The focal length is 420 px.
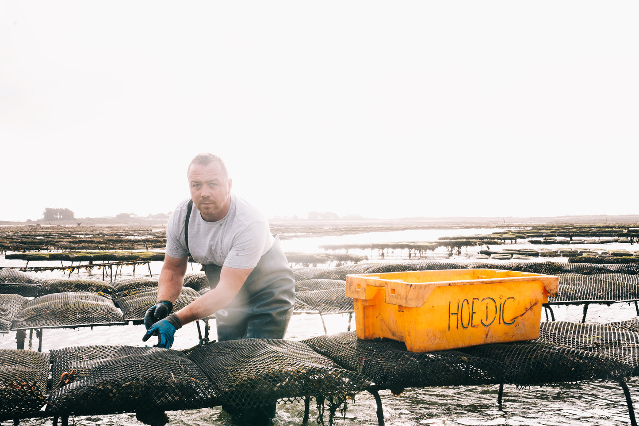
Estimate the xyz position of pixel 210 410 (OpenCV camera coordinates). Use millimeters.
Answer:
(-1205, 2176, 4648)

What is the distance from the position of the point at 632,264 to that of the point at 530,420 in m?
9.79

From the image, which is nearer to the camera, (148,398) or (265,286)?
(148,398)

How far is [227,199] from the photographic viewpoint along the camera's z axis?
3.49 m

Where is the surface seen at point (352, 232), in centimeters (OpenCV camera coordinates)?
(557, 319, 7075)

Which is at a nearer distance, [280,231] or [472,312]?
[472,312]

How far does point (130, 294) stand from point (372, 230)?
231 ft

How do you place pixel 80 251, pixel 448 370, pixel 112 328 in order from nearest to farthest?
pixel 448 370
pixel 112 328
pixel 80 251

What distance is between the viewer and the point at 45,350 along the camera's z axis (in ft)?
22.9

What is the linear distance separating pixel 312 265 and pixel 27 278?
48.8 feet

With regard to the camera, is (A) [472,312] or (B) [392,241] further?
(B) [392,241]

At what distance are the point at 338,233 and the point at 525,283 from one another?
2429 inches

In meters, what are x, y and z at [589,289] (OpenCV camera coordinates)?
(4.41, 1.24, 6.88)

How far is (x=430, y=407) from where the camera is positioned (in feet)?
15.4

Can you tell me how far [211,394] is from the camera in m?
2.79

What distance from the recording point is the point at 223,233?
354 cm

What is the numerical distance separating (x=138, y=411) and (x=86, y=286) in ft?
19.4

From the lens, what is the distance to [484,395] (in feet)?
16.3

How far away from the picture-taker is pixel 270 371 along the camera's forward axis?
286 cm

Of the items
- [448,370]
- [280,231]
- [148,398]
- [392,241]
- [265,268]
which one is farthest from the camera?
[280,231]

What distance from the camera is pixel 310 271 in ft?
32.9

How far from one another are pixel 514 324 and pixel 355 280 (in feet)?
4.61

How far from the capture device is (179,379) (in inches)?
111
